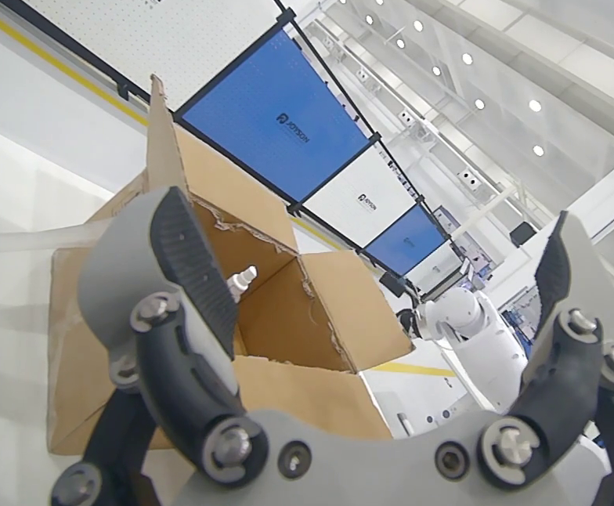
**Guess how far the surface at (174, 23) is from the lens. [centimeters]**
Approx. 216.5 cm.

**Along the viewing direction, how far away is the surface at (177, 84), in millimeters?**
Approx. 2465 mm.

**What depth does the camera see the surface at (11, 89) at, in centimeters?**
Approx. 167.4 cm.

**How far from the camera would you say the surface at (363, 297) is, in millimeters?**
Approx. 687 mm.

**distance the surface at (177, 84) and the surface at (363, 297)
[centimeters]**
Approx. 234.0 cm.

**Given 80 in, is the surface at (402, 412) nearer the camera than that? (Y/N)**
N.

